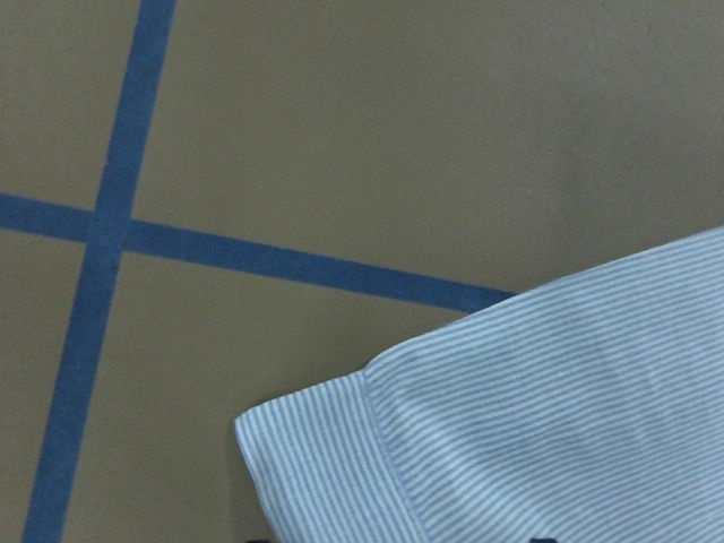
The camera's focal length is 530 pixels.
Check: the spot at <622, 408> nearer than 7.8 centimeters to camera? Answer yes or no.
No.

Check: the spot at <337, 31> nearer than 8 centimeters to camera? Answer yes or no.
No.

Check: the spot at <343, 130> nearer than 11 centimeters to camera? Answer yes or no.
No.

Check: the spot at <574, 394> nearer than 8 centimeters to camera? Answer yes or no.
No.

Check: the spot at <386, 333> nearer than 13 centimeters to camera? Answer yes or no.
No.

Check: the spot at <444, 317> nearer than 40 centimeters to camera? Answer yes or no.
Yes.

